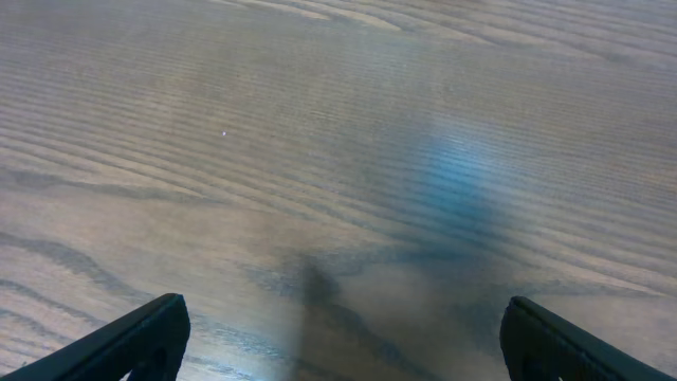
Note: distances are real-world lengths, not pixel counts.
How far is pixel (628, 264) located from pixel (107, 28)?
The distance is about 419 millimeters.

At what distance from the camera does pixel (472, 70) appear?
Estimated at 262 millimeters.

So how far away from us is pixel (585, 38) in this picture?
Somewhere near 276 millimeters.

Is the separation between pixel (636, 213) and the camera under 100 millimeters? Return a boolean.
False

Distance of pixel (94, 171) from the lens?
Roughly 227 millimeters from the viewpoint.

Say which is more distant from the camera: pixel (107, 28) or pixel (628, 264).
Looks like pixel (107, 28).

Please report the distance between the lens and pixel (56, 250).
203 millimeters or so.

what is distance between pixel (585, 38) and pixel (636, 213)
About 154 millimeters, straight-line.

